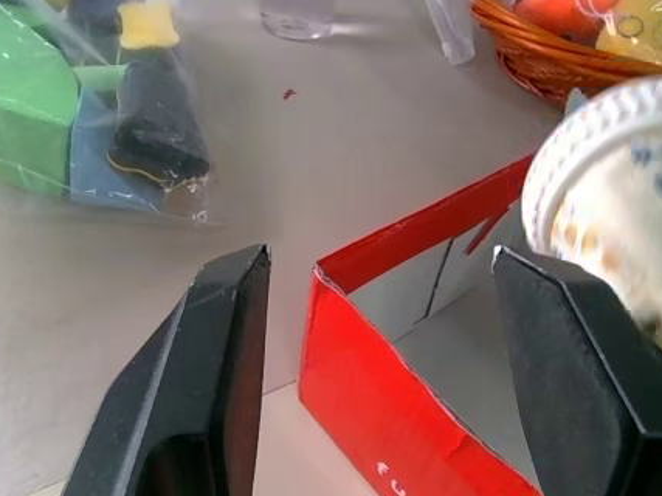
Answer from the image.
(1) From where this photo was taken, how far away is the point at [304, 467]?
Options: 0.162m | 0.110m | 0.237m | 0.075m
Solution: 0.237m
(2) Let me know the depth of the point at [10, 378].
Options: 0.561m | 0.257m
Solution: 0.257m
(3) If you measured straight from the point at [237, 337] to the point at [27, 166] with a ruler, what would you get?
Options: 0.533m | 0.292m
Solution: 0.292m
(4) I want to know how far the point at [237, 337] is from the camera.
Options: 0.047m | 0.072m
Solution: 0.072m
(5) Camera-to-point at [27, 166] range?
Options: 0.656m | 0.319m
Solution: 0.319m
